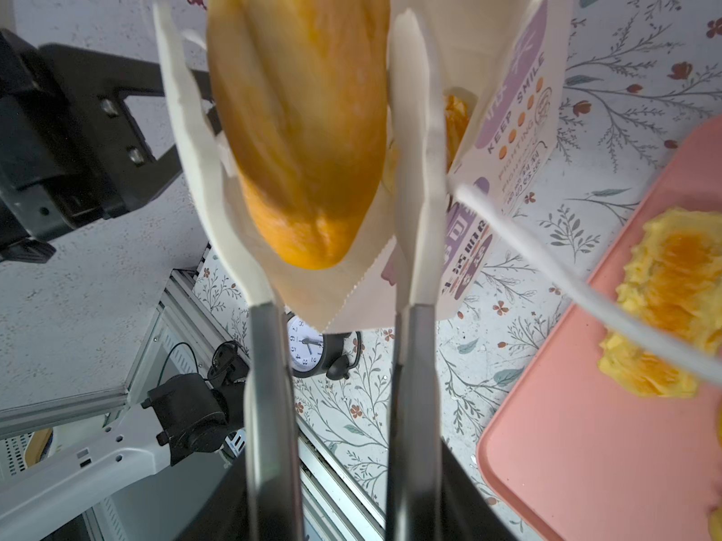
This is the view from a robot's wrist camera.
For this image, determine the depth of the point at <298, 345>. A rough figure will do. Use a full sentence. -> The estimated depth of the point at <298, 345> from the camera is 16 in.
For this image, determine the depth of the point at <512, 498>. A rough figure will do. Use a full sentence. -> The estimated depth of the point at <512, 498> from the camera is 12 in.
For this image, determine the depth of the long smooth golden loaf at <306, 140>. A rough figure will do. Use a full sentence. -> The estimated depth of the long smooth golden loaf at <306, 140> from the camera is 4 in.
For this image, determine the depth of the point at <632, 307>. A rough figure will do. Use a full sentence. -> The estimated depth of the point at <632, 307> from the camera is 10 in.
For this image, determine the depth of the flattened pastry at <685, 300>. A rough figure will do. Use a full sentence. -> The estimated depth of the flattened pastry at <685, 300> from the camera is 9 in.
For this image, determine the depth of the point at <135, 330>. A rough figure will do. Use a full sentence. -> The estimated depth of the point at <135, 330> from the camera is 24 in.
